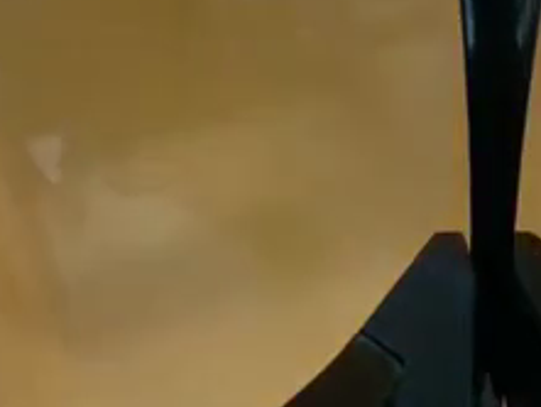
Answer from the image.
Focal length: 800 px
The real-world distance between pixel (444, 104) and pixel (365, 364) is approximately 11.2 centimeters.
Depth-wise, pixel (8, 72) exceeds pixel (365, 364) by 8.2 centimeters.
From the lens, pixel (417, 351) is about 7.1 centimeters away.
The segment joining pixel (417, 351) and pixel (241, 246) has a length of 10.1 centimeters.
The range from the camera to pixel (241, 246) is 17.0 centimeters.
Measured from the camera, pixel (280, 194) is 16.9 centimeters away.
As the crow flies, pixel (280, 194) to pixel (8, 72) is 5.6 centimeters.
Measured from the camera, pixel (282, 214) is 17.1 centimeters away.
